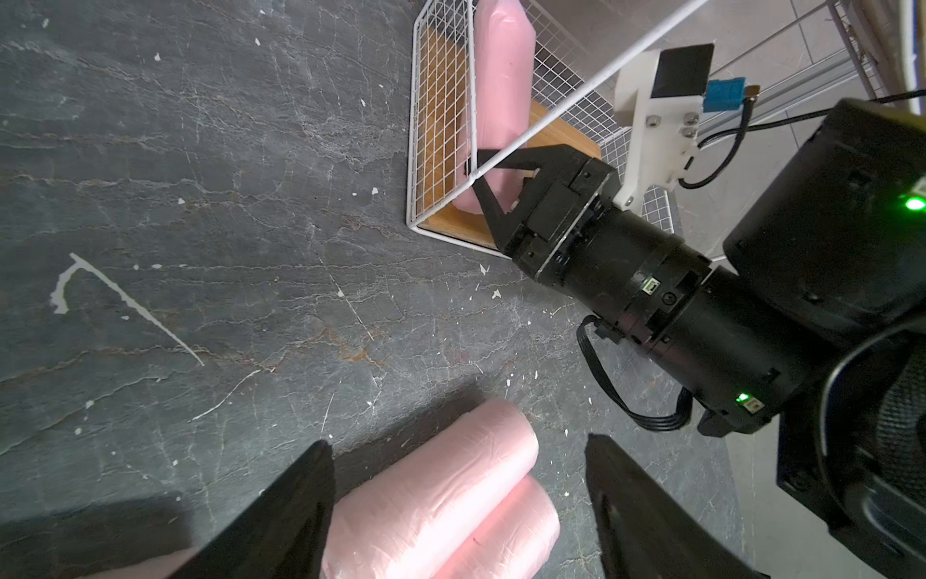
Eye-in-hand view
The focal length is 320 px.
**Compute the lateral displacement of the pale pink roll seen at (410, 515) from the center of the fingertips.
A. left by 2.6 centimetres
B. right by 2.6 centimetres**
A

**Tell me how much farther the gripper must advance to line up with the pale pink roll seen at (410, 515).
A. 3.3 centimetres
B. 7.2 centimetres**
A

